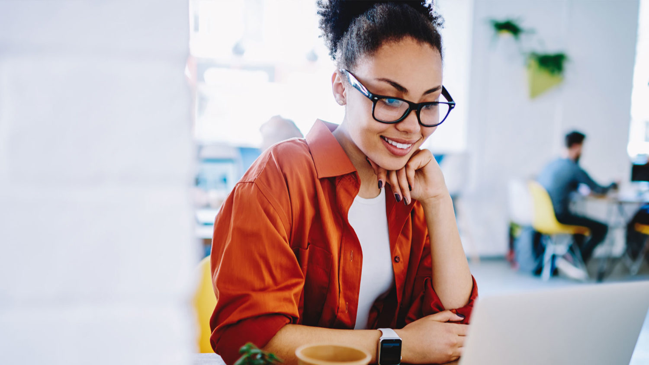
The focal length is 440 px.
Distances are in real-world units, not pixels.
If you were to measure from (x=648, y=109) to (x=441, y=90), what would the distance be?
6056 millimetres

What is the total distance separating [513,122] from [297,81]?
8.56 ft

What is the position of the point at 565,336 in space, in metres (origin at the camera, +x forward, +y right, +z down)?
(0.62, 0.33, 0.21)

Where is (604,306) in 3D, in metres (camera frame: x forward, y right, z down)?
(0.63, 0.40, 0.18)

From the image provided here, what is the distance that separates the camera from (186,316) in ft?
1.68

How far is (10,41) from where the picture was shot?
49cm

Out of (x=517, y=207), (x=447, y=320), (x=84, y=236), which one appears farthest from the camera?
(x=517, y=207)

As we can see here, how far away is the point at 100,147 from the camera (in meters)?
0.49

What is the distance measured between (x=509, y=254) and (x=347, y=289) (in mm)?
4729

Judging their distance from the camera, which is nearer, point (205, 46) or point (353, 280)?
point (353, 280)

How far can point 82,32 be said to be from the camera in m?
0.50

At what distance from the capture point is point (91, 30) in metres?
0.50

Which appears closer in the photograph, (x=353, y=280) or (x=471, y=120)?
(x=353, y=280)

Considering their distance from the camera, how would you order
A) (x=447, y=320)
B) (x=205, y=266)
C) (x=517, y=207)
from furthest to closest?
(x=517, y=207), (x=205, y=266), (x=447, y=320)

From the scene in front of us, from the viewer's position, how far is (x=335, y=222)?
1069 millimetres

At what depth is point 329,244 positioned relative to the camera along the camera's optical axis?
1045 mm

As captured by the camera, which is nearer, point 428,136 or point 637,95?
point 428,136

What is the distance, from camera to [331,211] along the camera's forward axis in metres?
1.07

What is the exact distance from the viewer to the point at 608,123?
5531 mm

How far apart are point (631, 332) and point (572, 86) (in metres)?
5.55

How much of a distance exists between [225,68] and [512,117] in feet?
11.2

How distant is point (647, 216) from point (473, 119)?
223 cm

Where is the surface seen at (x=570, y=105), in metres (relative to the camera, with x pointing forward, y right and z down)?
(5.43, 3.00, -0.94)
